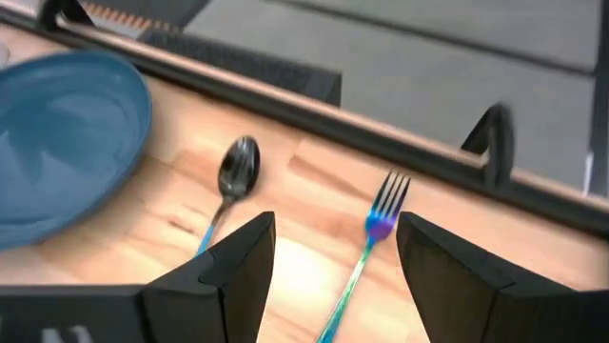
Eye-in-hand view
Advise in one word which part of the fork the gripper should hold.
Handle
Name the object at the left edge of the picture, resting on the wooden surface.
It is a dark blue plate or shallow dish.
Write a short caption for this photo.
Tableware on a wooden surface before a gripper
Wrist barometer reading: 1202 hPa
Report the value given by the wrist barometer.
1202 hPa
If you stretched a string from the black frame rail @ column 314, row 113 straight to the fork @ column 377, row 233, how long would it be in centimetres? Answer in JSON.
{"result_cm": 14.2}
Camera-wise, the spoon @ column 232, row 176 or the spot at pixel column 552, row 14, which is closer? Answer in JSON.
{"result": "spoon @ column 232, row 176"}
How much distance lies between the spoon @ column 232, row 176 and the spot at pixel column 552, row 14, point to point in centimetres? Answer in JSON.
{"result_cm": 223.0}
